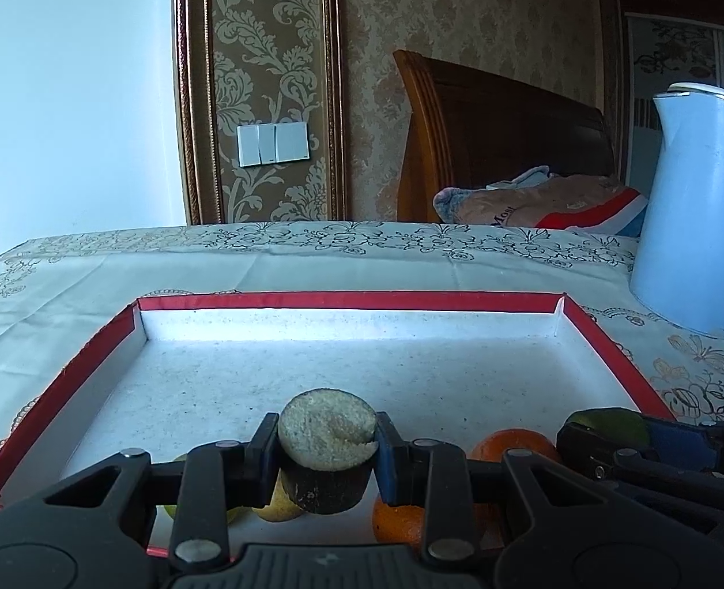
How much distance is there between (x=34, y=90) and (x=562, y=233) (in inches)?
38.19

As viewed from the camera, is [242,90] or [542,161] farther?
[542,161]

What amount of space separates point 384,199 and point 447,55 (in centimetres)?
56.2

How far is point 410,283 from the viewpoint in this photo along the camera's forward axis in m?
0.403

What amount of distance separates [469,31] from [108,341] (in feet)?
5.042

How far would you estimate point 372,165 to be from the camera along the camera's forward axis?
3.876 ft

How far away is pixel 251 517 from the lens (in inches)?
6.36

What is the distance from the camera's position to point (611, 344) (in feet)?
0.768

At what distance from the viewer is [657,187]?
1.154ft

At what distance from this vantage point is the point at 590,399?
23.8cm

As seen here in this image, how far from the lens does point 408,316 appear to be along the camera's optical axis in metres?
0.295

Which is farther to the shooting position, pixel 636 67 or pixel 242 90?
pixel 636 67

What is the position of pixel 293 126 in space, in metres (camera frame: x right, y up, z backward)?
(-0.149, 0.382, -0.922)

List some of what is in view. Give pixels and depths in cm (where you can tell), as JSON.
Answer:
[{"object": "wooden headboard", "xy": [498, 127], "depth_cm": 136.0}, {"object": "red-rimmed shallow box", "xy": [348, 300], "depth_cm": 29.3}, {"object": "light blue electric kettle", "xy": [705, 213]}, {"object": "yellow-green fruit", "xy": [276, 505]}]

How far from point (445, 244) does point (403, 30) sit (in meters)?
0.938

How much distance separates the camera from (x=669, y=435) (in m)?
0.133

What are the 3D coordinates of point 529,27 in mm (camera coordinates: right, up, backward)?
(762, 1181, -1547)
